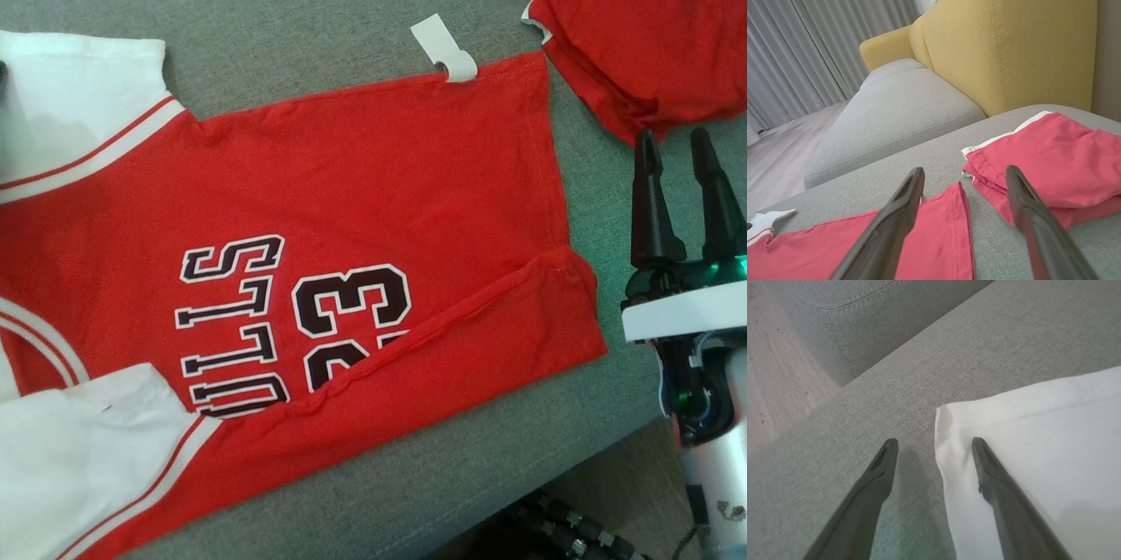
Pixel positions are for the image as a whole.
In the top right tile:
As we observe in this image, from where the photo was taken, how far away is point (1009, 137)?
25.9 centimetres

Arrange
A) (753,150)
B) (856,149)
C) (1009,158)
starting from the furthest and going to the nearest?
(753,150) → (856,149) → (1009,158)

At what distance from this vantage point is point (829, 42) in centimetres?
322.9

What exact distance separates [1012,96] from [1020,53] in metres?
0.10

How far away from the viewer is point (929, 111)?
626 mm

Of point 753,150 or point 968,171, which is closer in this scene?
point 968,171

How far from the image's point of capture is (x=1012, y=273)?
0.15m

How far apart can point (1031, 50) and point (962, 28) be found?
0.24m

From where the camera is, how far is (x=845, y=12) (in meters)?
3.12

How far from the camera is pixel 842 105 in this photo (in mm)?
3235

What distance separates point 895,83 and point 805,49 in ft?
9.09

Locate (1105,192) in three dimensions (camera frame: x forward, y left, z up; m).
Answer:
(0.144, -0.139, -0.042)

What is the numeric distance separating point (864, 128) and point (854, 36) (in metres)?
3.13

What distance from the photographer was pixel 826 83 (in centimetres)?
341.2

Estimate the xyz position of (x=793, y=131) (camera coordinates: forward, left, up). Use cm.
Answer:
(277.7, 173.7, 10.1)

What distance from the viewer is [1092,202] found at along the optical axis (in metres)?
0.14

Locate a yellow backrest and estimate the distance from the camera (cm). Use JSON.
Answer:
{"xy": [1012, 45], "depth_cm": 46.8}

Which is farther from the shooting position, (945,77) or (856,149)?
(945,77)
